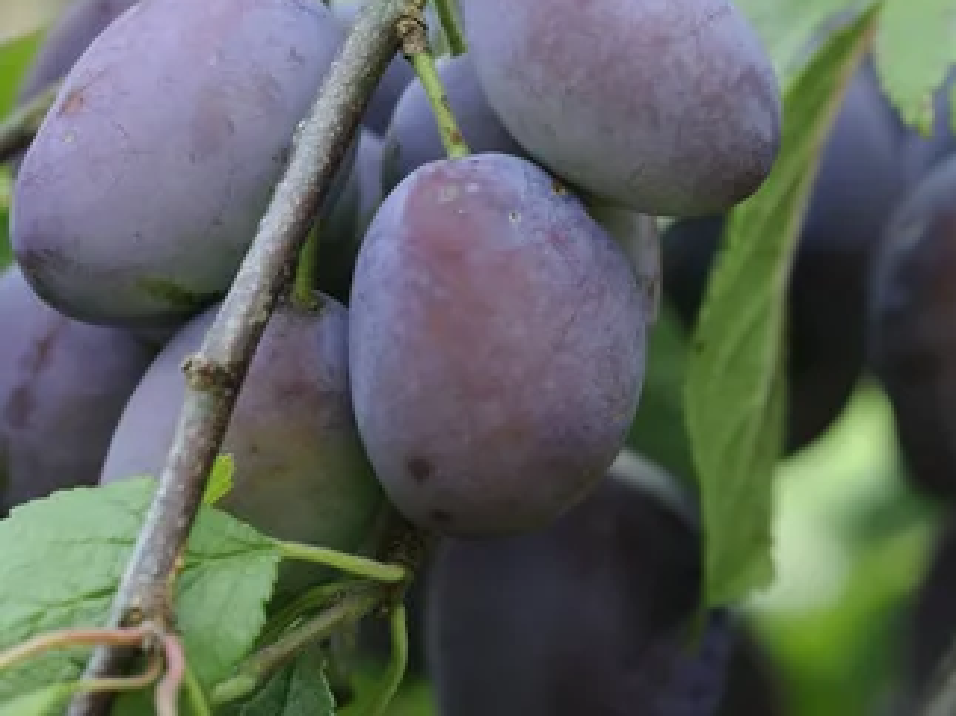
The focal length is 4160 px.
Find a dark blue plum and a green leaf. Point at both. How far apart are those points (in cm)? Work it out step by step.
Dark blue plum: at (818, 261), depth ~ 50.5 cm
Green leaf: at (753, 341), depth ~ 46.3 cm
Difference across the image ~ 1.1 cm
Depth difference = 50.5 - 46.3 = 4.2 cm
Distance = sqrt(difference across the image**2 + depth difference**2) = sqrt(1.1**2 + 4.2**2) = 4.3 cm
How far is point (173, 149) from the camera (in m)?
0.38
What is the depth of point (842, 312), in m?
0.51
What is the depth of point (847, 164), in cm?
51.0
